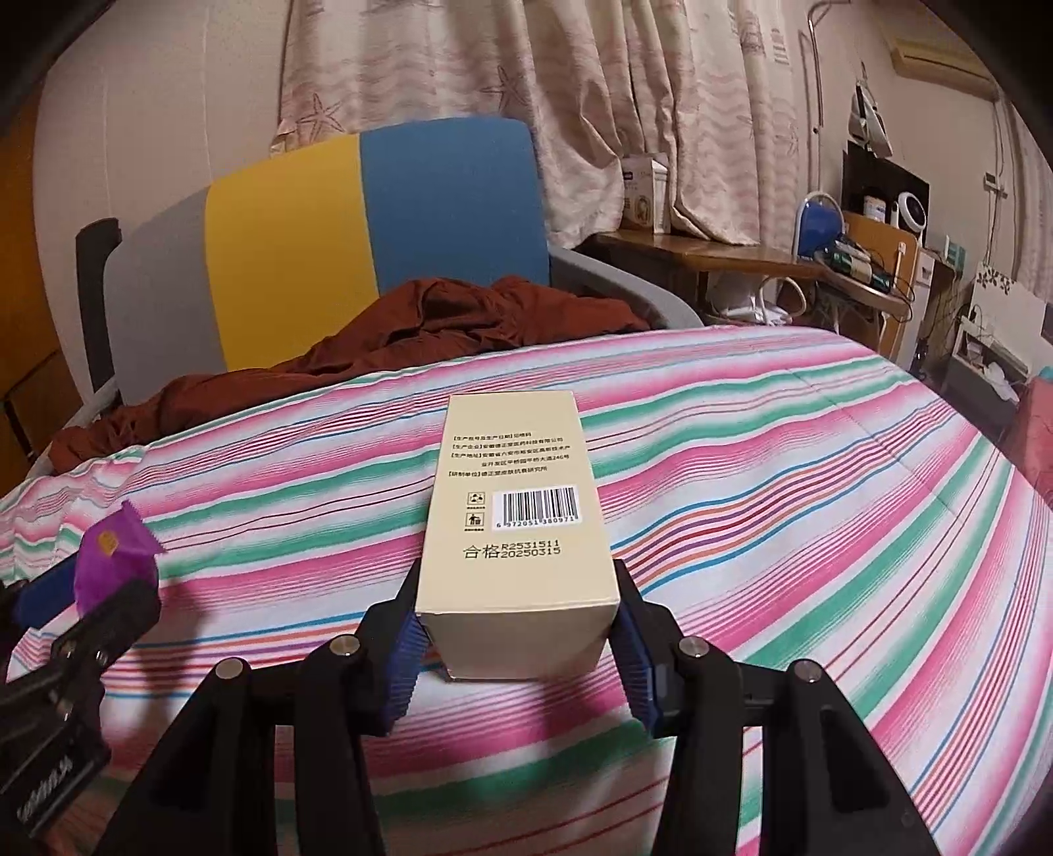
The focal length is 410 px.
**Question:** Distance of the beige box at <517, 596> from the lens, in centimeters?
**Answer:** around 9.3 cm

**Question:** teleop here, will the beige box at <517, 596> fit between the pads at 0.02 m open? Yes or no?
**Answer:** no

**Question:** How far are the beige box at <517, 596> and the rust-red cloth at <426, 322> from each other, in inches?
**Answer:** around 17.8 in

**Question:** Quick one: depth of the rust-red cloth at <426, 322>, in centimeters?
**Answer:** around 48.0 cm

